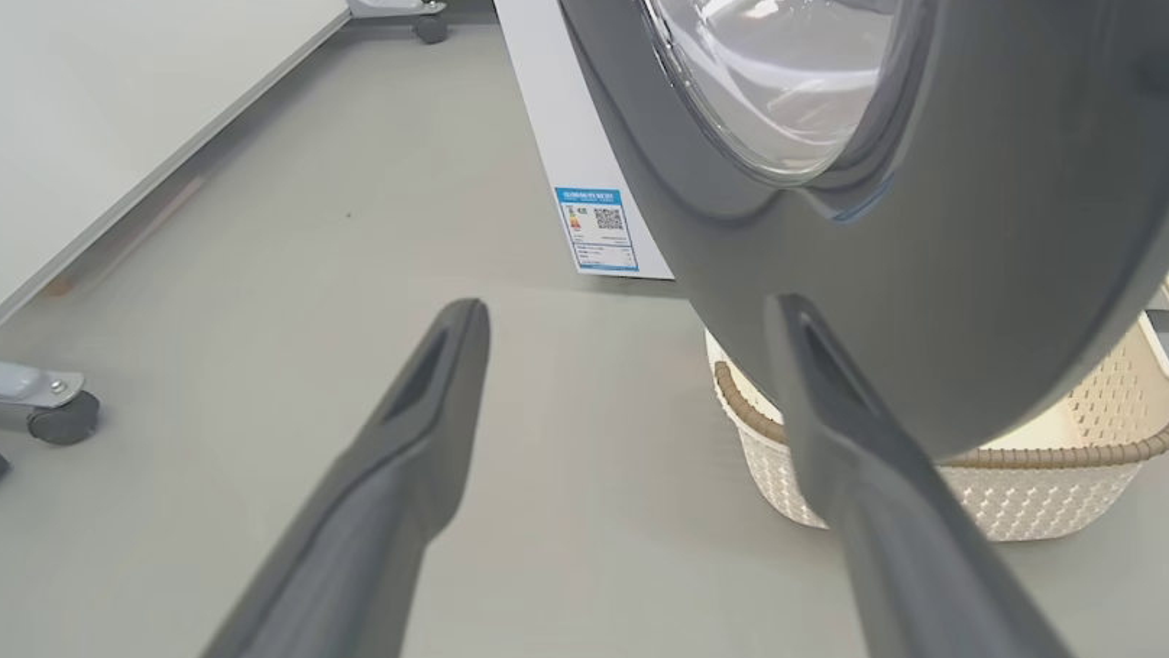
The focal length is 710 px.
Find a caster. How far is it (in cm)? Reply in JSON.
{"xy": [60, 424], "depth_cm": 68.5}
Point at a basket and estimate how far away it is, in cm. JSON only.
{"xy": [1038, 482], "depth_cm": 39.2}
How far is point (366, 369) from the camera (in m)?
0.703
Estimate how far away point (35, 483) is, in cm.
66.4
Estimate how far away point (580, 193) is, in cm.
64.8
